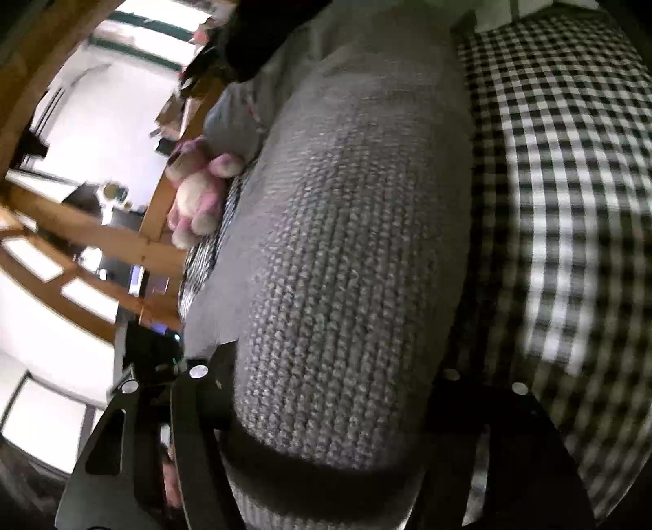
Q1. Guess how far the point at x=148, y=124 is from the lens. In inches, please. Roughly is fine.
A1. about 55 in

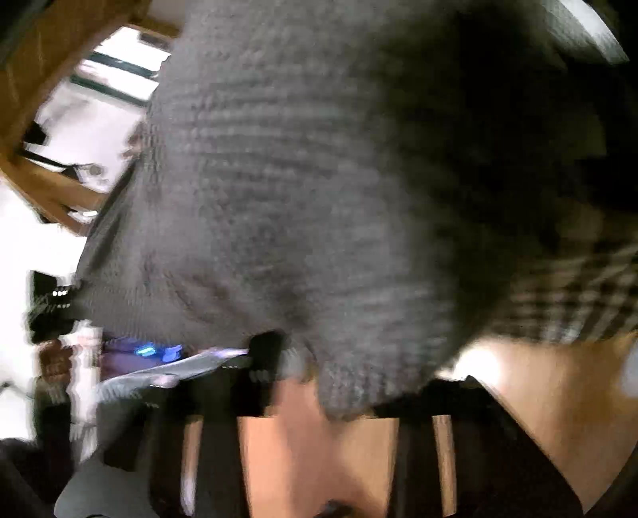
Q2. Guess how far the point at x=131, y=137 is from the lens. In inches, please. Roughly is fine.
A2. about 51 in

